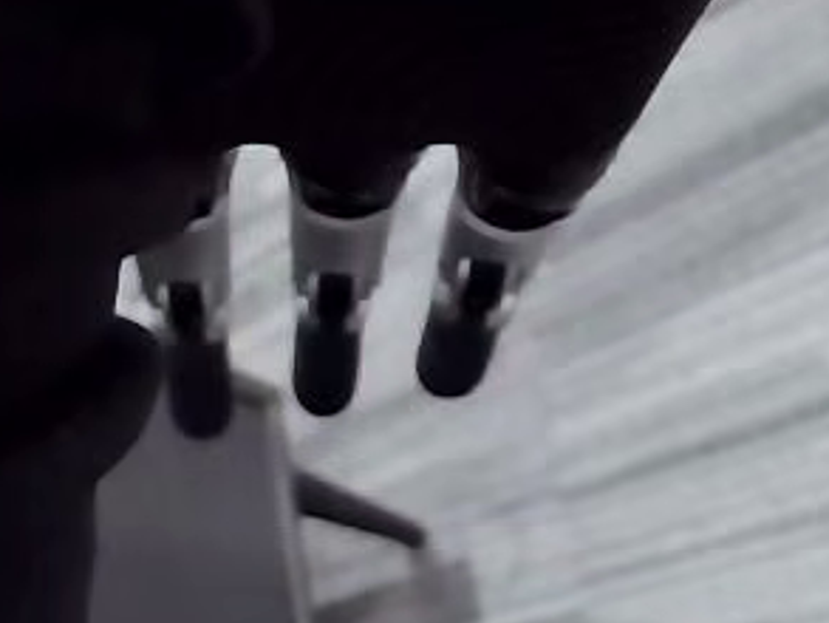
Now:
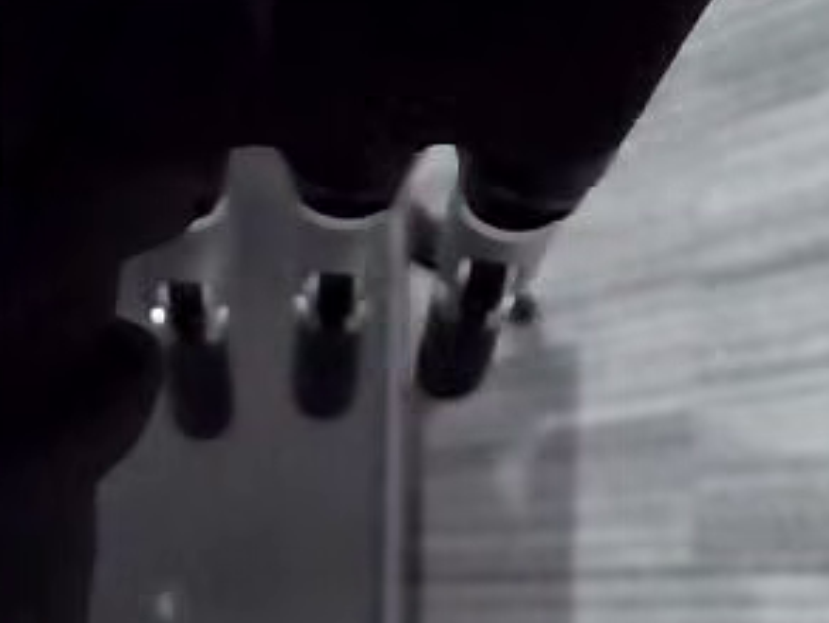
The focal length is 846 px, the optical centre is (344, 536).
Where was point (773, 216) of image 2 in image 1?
[618, 434]
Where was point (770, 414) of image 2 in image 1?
[656, 604]
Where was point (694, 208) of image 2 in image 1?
[551, 434]
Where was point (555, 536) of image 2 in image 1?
out of view
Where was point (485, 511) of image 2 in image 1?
out of view
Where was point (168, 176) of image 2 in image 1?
on the gripper
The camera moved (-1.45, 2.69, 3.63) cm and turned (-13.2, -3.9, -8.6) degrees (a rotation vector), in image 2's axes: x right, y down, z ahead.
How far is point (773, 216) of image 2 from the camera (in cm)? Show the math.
In image 1: (618, 434)
Lens distortion: small
With the camera's turn undone = (618, 434) rotated by (13.2, 3.9, 8.6) degrees = (728, 273)
Shift in y = 273 - 216 = 57 px
Pixels from centre = 273 - 536 = -263 px
Depth = (focal length * move down - pixels from centre * move ahead) / shift = (846 * 2.69 - (-263) * 3.63) / 57 = (2275.74 - (-954.69)) / 57 = 3230.43 / 57 = 56.7 cm
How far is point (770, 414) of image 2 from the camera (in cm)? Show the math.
In image 1: (656, 604)
Lens distortion: small
With the camera's turn undone = (656, 604) rotated by (13.2, 3.9, 8.6) degrees = (724, 460)
Shift in x = 724 - 770 = -46 px
Pixels from centre = 724 - 344 = 380 px
Depth = (focal length * move right - pixels from centre * move ahead) / shift = (846 * (-1.45) - 380 * 3.63) / (-46) = (-1226.7 - 1379.4) / (-46) = -2606.1 / (-46) = 56.7 cm
